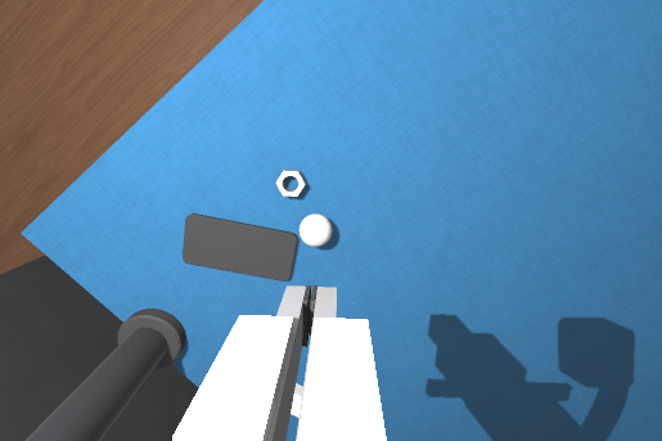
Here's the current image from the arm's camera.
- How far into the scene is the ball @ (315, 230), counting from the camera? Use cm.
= 38.9
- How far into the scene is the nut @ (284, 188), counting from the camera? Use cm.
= 40.3
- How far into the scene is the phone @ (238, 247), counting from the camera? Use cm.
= 42.9
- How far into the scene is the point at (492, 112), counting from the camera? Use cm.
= 39.5
